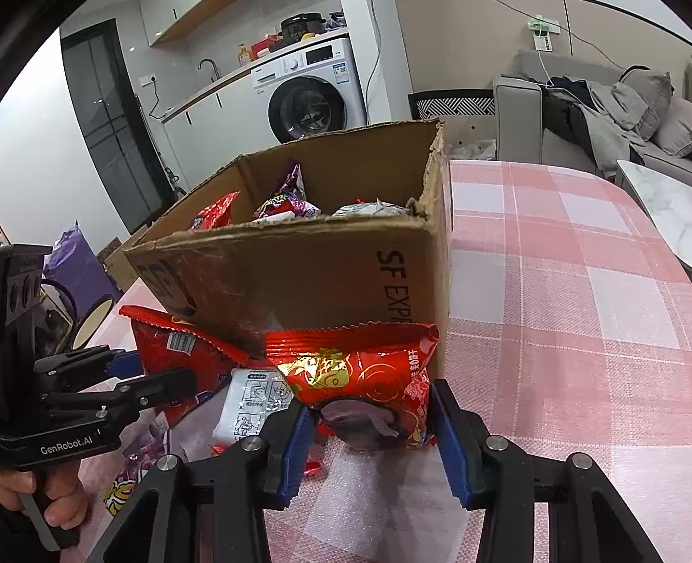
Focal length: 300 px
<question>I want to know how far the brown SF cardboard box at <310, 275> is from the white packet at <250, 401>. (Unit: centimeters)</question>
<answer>8.5 centimeters or so.</answer>
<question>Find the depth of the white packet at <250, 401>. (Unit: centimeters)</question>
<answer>14.9 centimeters or so.</answer>
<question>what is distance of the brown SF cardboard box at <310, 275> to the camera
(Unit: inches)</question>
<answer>Around 4.6 inches.</answer>
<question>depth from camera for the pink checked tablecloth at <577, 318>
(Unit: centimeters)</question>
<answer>Close to 15.9 centimeters.</answer>
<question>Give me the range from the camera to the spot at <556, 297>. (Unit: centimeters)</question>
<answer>Roughly 17.9 centimeters.</answer>
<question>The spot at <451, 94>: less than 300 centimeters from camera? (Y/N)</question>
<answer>Y</answer>
